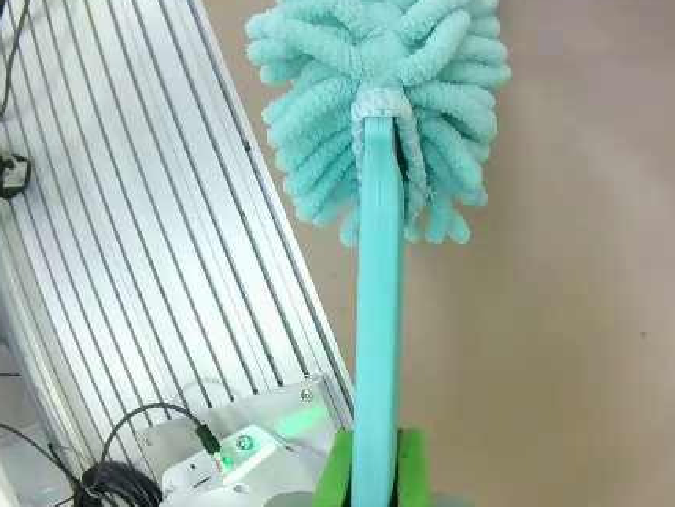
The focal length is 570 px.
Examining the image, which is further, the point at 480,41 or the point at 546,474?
the point at 546,474

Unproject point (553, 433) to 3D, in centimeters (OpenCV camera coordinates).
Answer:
(13.0, 10.7, 31.3)

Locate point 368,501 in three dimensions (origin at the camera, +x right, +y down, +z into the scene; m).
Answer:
(0.007, 0.052, 0.112)

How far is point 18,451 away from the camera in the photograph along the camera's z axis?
622mm

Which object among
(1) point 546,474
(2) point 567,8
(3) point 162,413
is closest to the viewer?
(2) point 567,8

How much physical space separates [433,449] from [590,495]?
10.7cm

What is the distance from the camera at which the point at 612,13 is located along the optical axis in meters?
0.271

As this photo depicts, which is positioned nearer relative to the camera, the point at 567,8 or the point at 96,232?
the point at 567,8

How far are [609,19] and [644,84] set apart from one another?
4.1 centimetres

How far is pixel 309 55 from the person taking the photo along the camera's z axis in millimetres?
142

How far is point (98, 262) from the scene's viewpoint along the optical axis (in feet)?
1.921

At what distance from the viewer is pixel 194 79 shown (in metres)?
0.520

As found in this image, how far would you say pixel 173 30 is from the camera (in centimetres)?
52.1

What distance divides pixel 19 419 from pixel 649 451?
0.709 m

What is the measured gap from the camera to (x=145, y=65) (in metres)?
0.536

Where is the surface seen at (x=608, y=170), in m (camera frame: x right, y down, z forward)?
(0.148, -0.047, 0.285)

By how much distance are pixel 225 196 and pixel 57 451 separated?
43.0cm

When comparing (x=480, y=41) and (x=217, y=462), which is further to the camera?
(x=217, y=462)

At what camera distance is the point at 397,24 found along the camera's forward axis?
13.5cm

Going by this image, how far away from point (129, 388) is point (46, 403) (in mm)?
160

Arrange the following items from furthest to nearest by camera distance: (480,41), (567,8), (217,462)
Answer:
(217,462), (567,8), (480,41)

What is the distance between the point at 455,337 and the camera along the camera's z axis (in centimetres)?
32.6

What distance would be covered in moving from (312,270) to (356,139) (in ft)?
0.740
